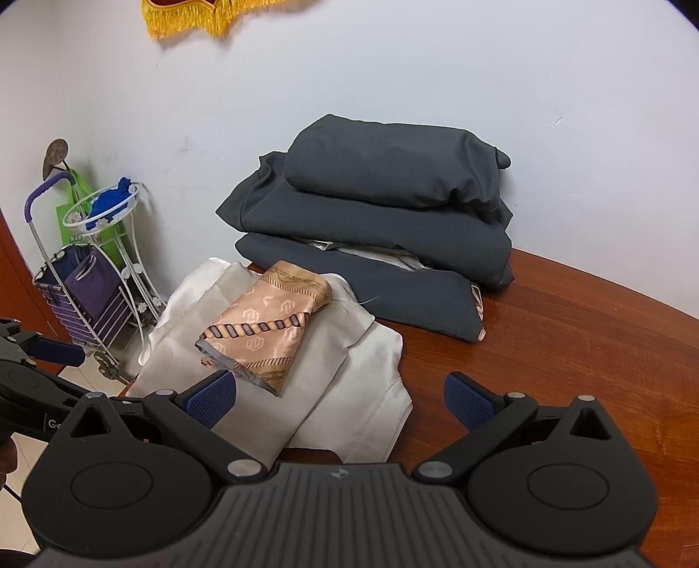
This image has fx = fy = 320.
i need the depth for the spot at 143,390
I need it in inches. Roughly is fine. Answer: around 11 inches
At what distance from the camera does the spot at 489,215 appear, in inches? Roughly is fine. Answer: around 16 inches
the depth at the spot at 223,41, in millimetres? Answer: around 523 millimetres
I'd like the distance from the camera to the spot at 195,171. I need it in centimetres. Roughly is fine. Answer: around 83 centimetres
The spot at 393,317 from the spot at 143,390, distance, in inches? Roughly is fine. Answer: around 12 inches
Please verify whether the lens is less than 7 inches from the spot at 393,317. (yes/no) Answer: no
